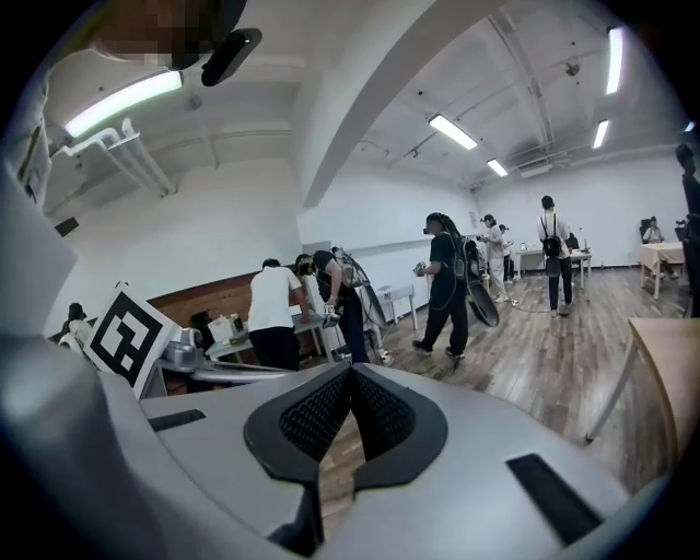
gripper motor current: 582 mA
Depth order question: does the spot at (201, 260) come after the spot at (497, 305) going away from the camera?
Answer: No
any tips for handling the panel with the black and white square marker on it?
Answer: hold it by the edges so the printed pattern stays clean and uncovered.
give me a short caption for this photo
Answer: people working in a bright robotics workspace
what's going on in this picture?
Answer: a wide fisheye view past a gripper shows several people standing and working around tables in a white-walled room with a wood-look floor, some of them wearing backpack-like gear.
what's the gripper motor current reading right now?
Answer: the gripper motor current is 582 mA.
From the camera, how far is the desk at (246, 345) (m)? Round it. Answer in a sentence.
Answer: The camera is 1.3 m from the desk at (246, 345).
